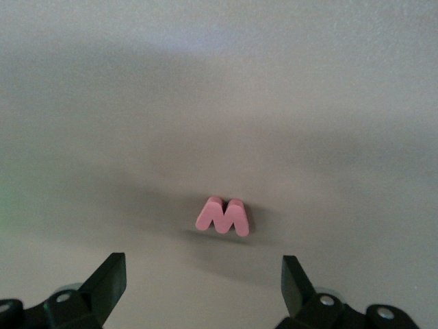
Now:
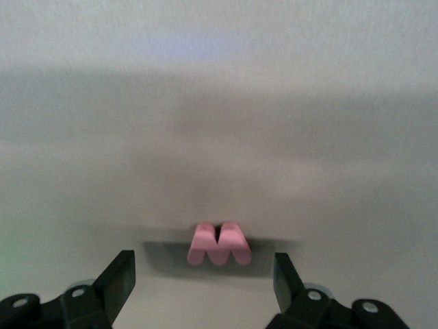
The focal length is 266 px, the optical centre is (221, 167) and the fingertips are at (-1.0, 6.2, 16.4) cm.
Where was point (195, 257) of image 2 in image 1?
[202, 223]
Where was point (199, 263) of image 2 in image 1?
[205, 229]
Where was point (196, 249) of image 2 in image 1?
[204, 216]
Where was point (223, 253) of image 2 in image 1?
[227, 224]
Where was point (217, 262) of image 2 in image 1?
[220, 230]
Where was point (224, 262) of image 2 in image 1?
[226, 231]
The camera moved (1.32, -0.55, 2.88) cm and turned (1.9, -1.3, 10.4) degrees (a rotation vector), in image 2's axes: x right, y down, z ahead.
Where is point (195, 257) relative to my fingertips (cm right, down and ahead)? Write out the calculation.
In image 1: (202, 223)
Lens distortion: small
Without the rotation = (202, 223) rotated by (-1.9, 1.3, -10.4) degrees = (219, 234)
Disparity in x = 219 - 195 = 24 px
Pixels from centre = 219 - 221 = -2 px
Depth = (focal length * move right - pixels from centre * move ahead) / disparity = (266 * 1.32 - (-2) * 2.88) / 24 = (351.12 - (-5.76)) / 24 = 356.88 / 24 = 14.9 cm
Right of the camera = (x - centre x) * depth / focal length = (195 - 221) * 14.9 / 266 = -1.5 cm
Down from the camera = (y - centre y) * depth / focal length = (257 - 167) * 14.9 / 266 = 5.0 cm
From the fingertips = (right, down, depth) - fingertips = (-1.5, 5.0, 14.9) - (-1.0, 6.2, 16.4) = (-0.5, -1.2, -1.5) cm
If I closed now, would that point be between the fingertips? maybe
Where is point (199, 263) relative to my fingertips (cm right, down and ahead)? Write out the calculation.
In image 1: (205, 229)
Lens distortion: small
Without the rotation = (205, 229) rotated by (-1.9, 1.3, -10.4) degrees = (223, 240)
Disparity in x = 223 - 199 = 24 px
Pixels from centre = 223 - 221 = 2 px
Depth = (focal length * move right - pixels from centre * move ahead) / disparity = (266 * 1.32 - 2 * 2.88) / 24 = (351.12 - 5.76) / 24 = 345.36 / 24 = 14.4 cm
Right of the camera = (x - centre x) * depth / focal length = (199 - 221) * 14.4 / 266 = -1.2 cm
Down from the camera = (y - centre y) * depth / focal length = (263 - 167) * 14.4 / 266 = 5.2 cm
From the fingertips = (right, down, depth) - fingertips = (-1.2, 5.2, 14.4) - (-1.0, 6.2, 16.4) = (-0.2, -1.0, -2.0) cm
If I closed now, would that point be between the fingertips? maybe
